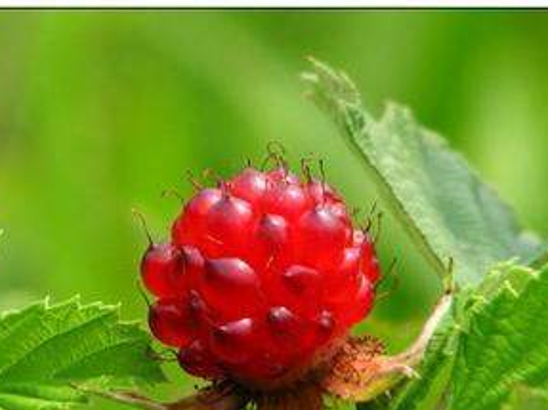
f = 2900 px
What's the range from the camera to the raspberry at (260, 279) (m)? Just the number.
0.188
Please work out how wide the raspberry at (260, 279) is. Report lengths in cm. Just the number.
1.5
